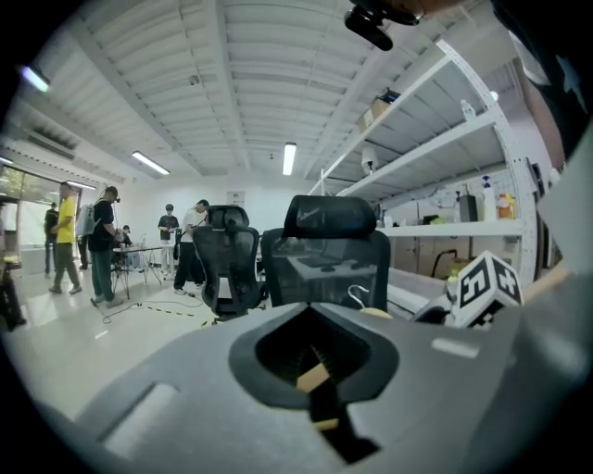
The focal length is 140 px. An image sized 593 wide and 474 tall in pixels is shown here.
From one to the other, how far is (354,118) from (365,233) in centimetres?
212.9

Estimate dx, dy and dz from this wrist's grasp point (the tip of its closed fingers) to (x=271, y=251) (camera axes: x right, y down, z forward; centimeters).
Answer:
(-10.7, 0.0, 35.1)

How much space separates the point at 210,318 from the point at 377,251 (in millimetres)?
1670

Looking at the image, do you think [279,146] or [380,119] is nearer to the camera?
[380,119]

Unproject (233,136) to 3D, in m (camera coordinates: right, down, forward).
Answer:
(-1.191, -1.754, 2.011)

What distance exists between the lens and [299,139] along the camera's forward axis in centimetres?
220.7

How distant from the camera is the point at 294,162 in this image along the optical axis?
3.053 meters

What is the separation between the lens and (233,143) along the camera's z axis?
2.189 metres

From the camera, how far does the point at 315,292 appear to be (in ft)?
1.473

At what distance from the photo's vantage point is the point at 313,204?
19.55 inches

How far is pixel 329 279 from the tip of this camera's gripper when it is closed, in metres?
0.377

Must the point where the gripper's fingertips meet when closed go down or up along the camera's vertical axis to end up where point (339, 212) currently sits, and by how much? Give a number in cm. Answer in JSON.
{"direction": "up", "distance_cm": 13.9}

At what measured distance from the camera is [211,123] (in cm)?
159.3

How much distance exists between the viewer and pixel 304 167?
3.251m

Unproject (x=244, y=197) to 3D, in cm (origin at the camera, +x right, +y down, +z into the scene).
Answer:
(-138.2, -91.9, 315.5)

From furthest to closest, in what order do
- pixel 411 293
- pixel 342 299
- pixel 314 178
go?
pixel 314 178, pixel 411 293, pixel 342 299

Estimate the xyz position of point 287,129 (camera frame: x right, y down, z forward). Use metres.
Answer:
(-0.225, -1.740, 1.939)

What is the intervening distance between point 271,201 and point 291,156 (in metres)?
1.366

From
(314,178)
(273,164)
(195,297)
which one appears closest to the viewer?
(195,297)

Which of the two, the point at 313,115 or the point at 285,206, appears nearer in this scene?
the point at 313,115

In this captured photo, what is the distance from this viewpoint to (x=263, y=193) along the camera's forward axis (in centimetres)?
327.7

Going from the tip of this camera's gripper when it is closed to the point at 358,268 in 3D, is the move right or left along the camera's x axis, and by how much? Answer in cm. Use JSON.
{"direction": "right", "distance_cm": 19.7}

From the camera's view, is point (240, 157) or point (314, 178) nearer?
point (240, 157)

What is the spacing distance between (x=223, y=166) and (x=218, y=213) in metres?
3.043

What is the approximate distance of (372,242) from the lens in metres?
0.499

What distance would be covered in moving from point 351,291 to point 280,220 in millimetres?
3034

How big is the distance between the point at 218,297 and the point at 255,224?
252.9 cm
